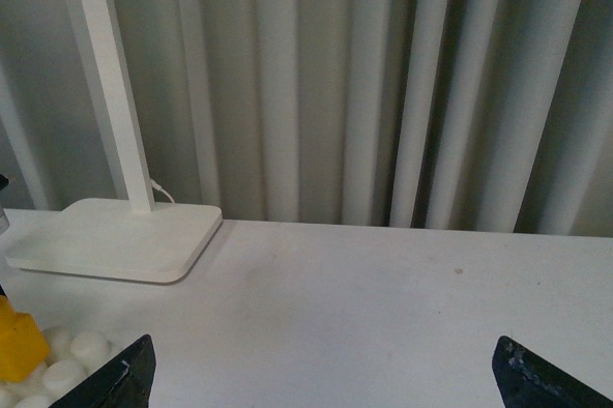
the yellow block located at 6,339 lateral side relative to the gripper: left
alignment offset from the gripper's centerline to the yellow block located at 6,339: left: 7.0 inches, down: 4.0 inches
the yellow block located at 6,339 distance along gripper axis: 4.5 inches
